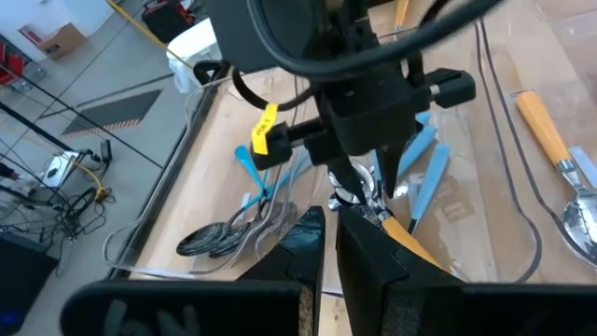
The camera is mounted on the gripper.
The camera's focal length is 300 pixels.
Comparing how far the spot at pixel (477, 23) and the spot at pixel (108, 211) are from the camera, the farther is the spot at pixel (108, 211).
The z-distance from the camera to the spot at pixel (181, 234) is 0.43m.
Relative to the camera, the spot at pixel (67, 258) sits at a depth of 2.14m.
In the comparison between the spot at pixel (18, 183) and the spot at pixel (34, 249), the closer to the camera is the spot at pixel (34, 249).
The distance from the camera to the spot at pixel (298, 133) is 0.25m.
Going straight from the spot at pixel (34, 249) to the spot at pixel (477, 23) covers 2.75m.
